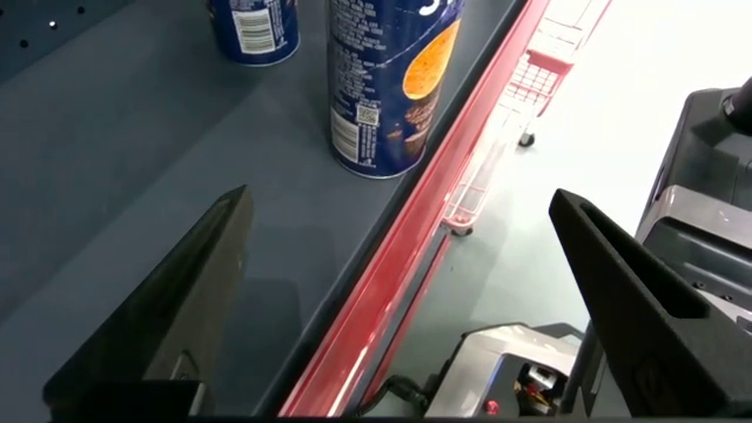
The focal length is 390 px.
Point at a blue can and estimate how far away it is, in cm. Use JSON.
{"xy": [393, 35], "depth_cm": 17.2}
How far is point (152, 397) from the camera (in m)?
0.063
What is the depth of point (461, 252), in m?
1.272
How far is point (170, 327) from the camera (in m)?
0.075
